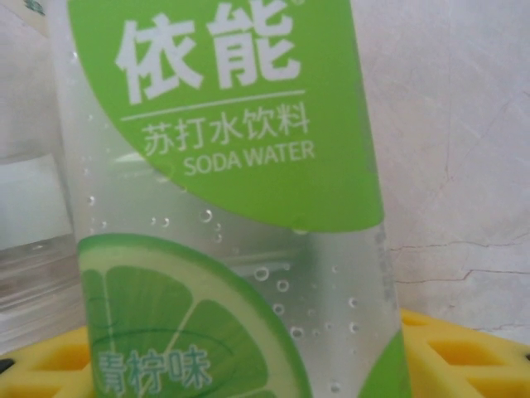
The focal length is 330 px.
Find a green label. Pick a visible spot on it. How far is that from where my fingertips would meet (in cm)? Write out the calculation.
Where the fingertips would meet: at (266, 322), depth ≈ 9.3 cm
Green label: at (236, 94), depth ≈ 4.9 cm
Forward = object depth − fingertip depth = 4.9 − 9.3 = -4.4 cm
Right of the fingertips ≈ -0.5 cm
Down from the fingertips ≈ -5.1 cm
Distance = √(forward² + right² + down²) = √((-4.4)² + (-0.5)² + (-5.1)²) = 6.8 cm
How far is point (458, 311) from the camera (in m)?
0.095
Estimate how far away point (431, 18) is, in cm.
9.7
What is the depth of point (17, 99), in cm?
11.5
